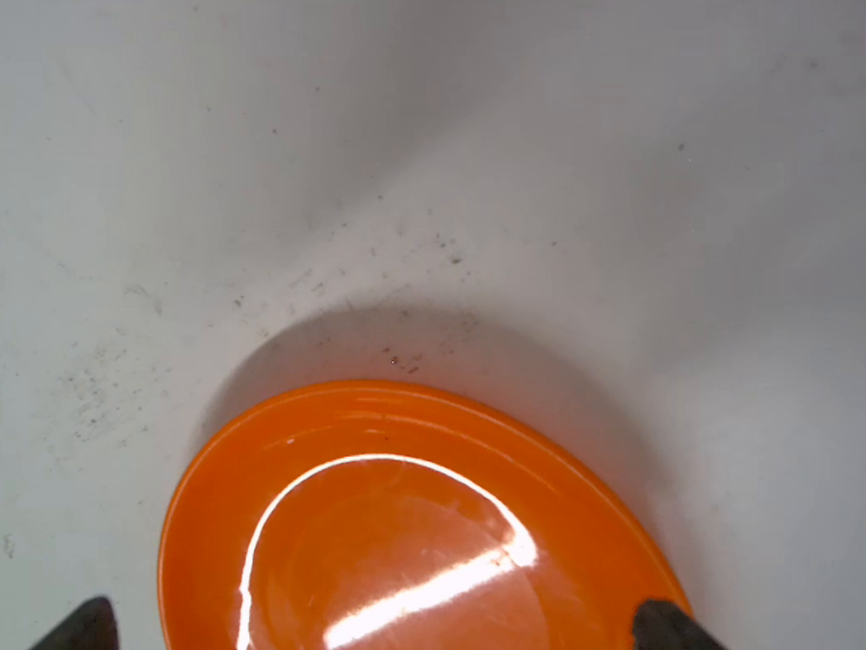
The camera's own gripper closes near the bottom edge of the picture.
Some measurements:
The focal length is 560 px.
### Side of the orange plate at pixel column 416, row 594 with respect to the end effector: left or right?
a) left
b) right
b)

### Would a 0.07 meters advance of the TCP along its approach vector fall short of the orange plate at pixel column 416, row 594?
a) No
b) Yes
a)

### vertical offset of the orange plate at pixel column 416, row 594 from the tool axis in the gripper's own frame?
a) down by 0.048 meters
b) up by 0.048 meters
a)

